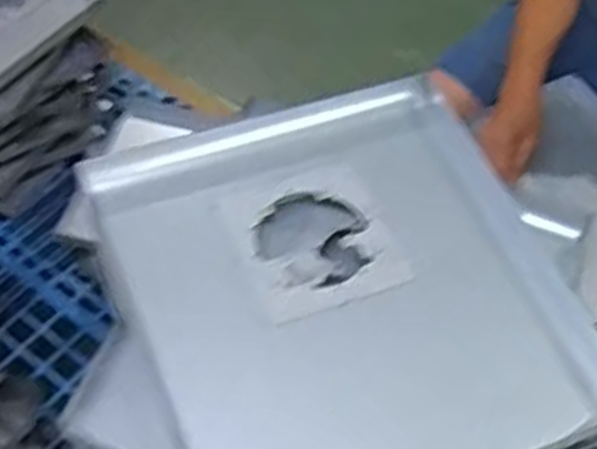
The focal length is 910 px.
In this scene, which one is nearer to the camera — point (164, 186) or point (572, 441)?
point (572, 441)

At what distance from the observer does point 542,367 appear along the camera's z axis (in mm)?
670

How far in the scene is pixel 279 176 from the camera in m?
0.761

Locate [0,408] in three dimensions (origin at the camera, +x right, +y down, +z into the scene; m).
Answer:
(-0.379, 0.234, 1.147)

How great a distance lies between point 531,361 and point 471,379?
0.048m

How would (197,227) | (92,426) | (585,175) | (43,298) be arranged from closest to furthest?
(92,426), (197,227), (585,175), (43,298)

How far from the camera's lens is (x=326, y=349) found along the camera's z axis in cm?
68.7

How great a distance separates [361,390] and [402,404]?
32mm

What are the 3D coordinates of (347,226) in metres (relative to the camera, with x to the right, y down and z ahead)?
(0.042, 0.002, 0.776)

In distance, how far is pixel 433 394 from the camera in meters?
0.659

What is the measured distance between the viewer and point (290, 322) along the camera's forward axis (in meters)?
0.697

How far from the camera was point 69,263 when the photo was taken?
59.67 inches

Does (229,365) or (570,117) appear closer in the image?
(229,365)

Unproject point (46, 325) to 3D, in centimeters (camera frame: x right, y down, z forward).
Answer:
(-40.5, 16.2, 145.0)

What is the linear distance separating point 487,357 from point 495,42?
668mm

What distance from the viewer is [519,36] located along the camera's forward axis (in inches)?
44.93

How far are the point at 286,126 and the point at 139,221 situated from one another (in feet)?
0.507

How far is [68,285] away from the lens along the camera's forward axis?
1.502m

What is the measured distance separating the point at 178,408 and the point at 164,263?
11.7 cm

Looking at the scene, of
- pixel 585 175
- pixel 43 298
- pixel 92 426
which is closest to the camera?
pixel 92 426

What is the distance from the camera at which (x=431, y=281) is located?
720 mm

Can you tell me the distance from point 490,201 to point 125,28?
5.209 feet

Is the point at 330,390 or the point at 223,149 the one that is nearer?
the point at 330,390
